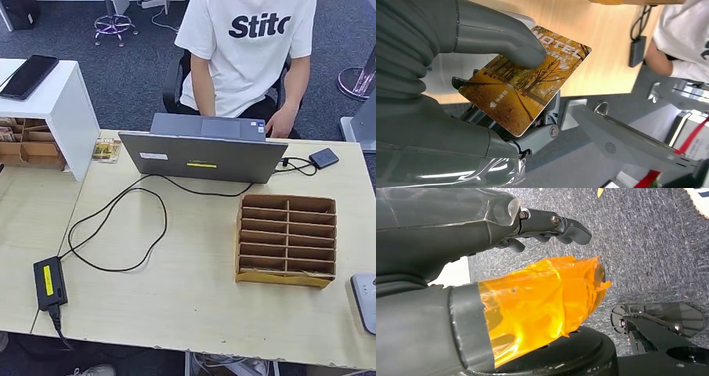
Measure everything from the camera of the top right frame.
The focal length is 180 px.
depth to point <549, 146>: 176.5 centimetres
